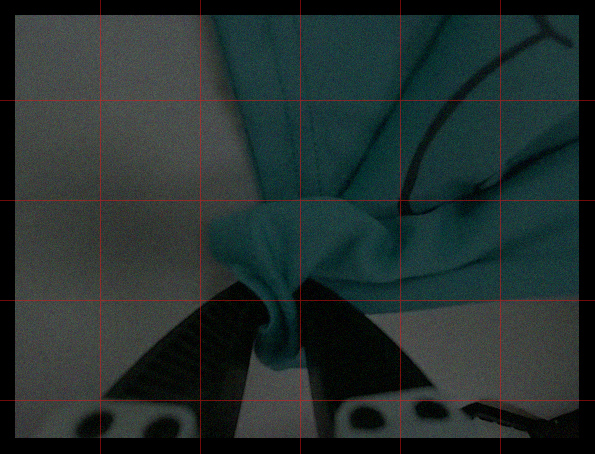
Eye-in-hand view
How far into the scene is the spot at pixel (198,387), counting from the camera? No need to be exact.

around 3 inches

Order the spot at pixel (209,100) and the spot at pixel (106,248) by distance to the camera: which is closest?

the spot at pixel (209,100)

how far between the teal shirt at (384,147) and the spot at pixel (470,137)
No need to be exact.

around 1 inch

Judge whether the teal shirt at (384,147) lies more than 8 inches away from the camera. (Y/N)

N

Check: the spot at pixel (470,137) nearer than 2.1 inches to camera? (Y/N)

N

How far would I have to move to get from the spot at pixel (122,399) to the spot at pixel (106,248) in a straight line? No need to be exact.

around 3 inches

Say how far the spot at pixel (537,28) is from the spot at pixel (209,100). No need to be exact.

around 4 inches

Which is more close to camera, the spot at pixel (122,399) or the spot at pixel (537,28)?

the spot at pixel (122,399)

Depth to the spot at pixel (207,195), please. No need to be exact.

around 5 inches

